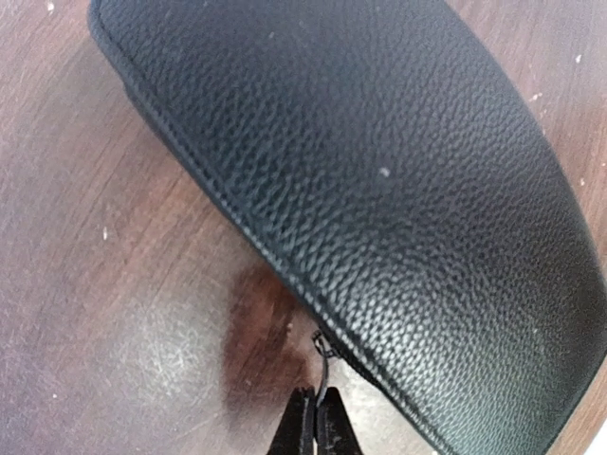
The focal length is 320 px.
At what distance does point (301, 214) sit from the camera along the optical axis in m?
0.085

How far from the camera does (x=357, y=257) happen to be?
0.087 metres

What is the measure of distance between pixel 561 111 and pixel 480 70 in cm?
5.5

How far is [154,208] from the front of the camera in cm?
9.6

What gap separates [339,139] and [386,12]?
60 millimetres

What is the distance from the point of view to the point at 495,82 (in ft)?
0.357

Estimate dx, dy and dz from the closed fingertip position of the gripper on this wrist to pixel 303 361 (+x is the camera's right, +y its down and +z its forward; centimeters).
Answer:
(-0.4, -1.0, 1.1)

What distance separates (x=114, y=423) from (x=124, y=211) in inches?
3.32

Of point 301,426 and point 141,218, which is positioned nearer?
point 301,426

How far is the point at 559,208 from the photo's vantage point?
0.111 m

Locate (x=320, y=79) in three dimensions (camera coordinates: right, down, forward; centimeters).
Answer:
(0.3, -4.9, 9.2)

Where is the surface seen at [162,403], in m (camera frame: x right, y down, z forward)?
(-0.055, 0.061, 0.098)

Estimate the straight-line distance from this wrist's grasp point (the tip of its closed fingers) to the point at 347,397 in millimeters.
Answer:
20

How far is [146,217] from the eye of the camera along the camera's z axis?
0.096m

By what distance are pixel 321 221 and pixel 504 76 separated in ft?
0.355

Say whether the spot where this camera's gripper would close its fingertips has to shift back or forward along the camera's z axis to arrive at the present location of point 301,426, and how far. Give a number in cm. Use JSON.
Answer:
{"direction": "back", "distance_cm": 2.2}

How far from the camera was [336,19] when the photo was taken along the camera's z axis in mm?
93

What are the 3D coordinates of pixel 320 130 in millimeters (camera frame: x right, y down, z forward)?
(3, -31, 90)

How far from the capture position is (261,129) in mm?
87

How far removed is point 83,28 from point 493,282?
0.186 m

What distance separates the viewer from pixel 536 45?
0.375 feet

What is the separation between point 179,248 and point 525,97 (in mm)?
156

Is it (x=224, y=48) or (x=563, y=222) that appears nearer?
(x=224, y=48)

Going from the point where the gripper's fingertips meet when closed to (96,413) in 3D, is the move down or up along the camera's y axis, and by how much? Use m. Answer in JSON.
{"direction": "down", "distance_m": 0.018}

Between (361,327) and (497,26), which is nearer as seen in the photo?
(361,327)
